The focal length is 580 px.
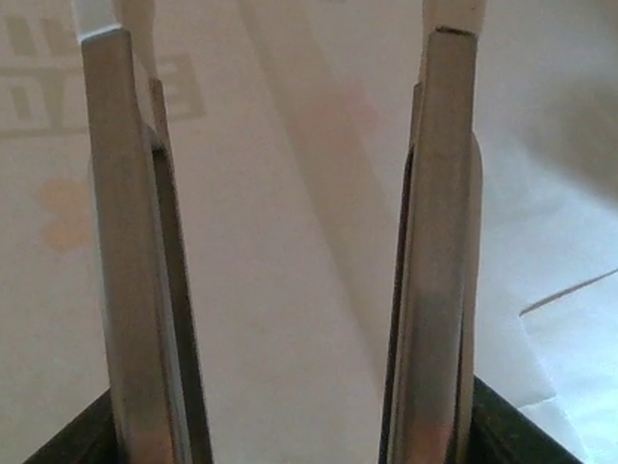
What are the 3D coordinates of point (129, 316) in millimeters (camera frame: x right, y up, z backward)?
(-23, -11, -74)

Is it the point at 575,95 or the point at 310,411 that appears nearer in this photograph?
the point at 575,95

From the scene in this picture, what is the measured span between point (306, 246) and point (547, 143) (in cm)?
10.7

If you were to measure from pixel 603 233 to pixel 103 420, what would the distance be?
14.0cm

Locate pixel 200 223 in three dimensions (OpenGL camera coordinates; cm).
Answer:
(-5.3, 0.5, -28.0)

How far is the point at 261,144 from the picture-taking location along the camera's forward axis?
237 millimetres

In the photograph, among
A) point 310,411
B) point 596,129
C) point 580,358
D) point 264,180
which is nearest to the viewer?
point 596,129

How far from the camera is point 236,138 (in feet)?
0.803

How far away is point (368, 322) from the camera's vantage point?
0.231 m

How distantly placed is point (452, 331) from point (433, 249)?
1.1cm

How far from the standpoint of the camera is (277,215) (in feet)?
0.799

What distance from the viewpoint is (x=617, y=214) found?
157 millimetres

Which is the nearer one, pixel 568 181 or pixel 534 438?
pixel 534 438

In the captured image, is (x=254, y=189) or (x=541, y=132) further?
(x=254, y=189)

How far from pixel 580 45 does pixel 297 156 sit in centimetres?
10.9

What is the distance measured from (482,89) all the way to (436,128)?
98 millimetres

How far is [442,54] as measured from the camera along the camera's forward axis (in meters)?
0.084

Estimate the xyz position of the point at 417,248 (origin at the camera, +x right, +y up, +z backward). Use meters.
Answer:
(0.014, -0.002, -0.076)

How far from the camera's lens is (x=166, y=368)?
2.90 inches

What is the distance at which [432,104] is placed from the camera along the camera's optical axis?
81mm

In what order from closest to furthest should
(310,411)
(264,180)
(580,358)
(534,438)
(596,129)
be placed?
(534,438)
(596,129)
(580,358)
(264,180)
(310,411)

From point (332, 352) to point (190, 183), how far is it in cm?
10.3

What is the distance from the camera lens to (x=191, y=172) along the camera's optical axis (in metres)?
0.272
